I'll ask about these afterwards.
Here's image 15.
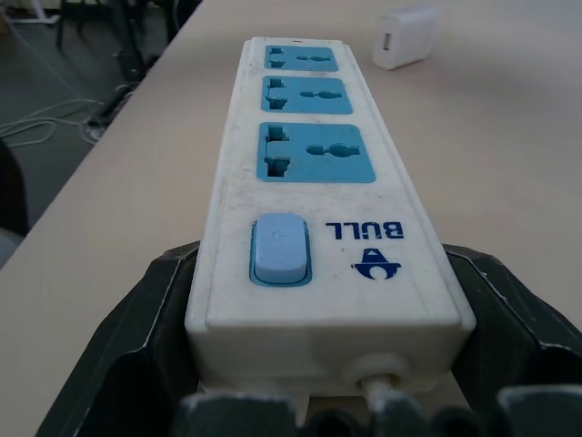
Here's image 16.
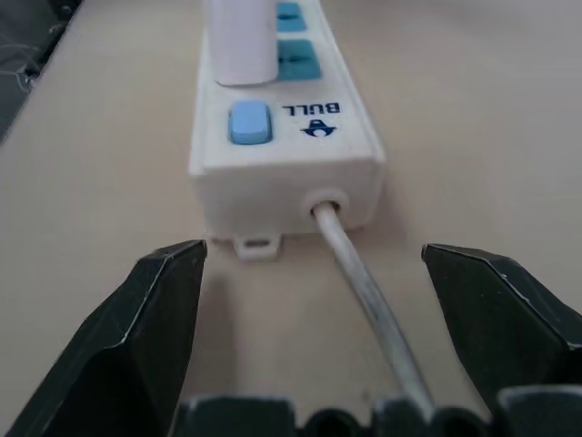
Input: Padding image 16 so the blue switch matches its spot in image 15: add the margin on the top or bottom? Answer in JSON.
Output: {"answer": "top"}
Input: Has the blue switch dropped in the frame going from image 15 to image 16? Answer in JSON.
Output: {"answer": "no"}
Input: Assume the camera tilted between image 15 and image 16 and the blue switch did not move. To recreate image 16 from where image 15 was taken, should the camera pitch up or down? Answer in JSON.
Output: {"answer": "down"}
